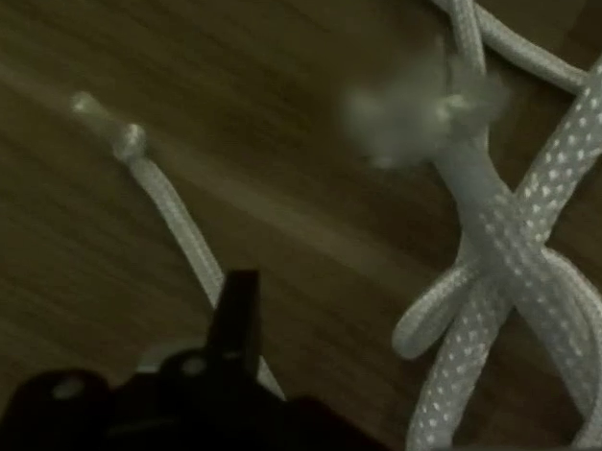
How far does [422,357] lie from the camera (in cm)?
21.8

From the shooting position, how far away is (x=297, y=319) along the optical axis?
0.21 m

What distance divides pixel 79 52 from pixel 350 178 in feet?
0.27

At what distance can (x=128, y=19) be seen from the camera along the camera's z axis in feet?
0.62

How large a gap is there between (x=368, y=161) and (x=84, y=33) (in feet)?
0.28

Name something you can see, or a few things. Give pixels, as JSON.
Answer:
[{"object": "ropes", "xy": [512, 247]}]

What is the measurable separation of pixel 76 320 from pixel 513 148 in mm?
139

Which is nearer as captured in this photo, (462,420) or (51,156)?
(51,156)

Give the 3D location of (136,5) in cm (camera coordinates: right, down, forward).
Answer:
(-4.4, -5.9, 18.7)

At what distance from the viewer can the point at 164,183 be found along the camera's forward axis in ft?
0.66

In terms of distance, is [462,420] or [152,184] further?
[462,420]

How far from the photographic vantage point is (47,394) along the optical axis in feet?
0.35

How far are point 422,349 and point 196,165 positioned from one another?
0.09m

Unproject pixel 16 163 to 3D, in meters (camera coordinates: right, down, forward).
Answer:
(-0.081, -0.018, 0.201)

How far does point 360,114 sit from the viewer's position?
0.19 meters

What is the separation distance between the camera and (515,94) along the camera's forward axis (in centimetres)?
19.3

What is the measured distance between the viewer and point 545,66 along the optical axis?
0.19 metres
